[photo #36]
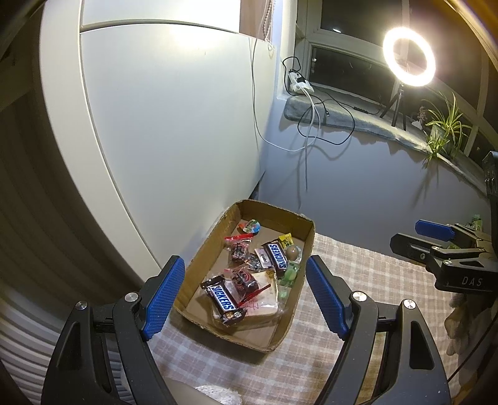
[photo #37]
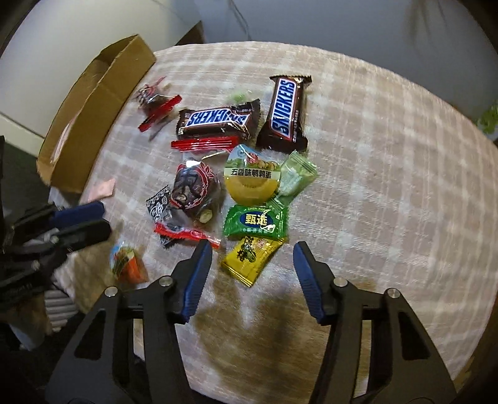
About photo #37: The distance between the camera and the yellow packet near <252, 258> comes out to 13 cm.
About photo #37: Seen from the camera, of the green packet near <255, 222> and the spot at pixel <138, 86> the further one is the spot at pixel <138, 86>.
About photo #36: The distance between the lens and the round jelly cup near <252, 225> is 39 cm.
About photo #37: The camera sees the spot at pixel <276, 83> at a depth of 15 cm.
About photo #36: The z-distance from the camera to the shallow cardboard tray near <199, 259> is 30 cm.
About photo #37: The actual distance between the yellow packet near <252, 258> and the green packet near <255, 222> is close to 3 cm.
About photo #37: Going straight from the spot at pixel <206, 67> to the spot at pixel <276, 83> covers 11 cm.
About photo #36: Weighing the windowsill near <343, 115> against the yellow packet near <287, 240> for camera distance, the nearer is the yellow packet.
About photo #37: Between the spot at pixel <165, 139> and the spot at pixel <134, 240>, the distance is 11 cm.
